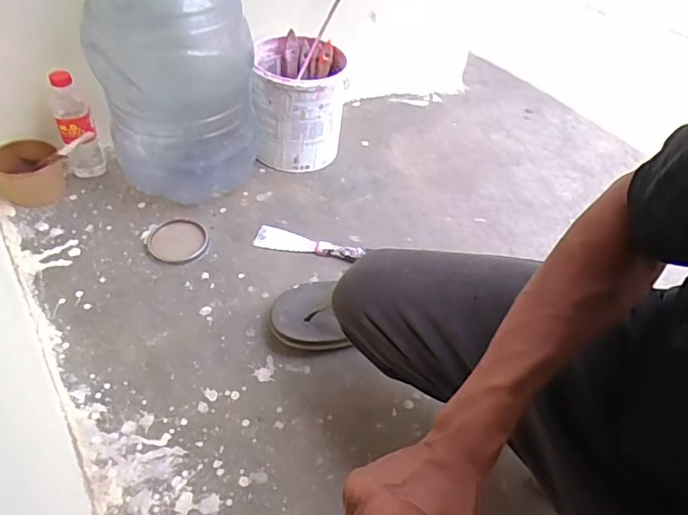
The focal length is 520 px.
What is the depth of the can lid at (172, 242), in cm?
85.0
